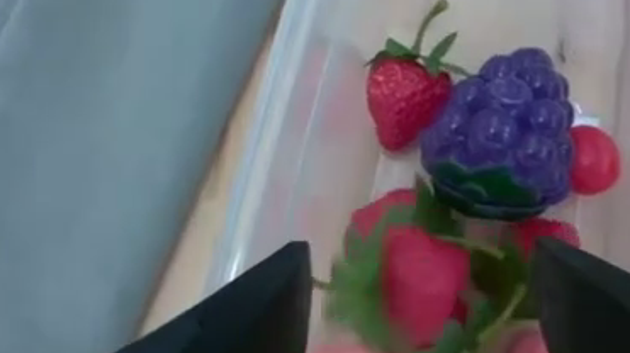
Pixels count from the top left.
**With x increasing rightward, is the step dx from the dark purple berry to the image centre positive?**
No.

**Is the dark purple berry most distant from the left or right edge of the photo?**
Left.

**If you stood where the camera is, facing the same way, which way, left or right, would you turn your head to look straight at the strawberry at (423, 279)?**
Right.

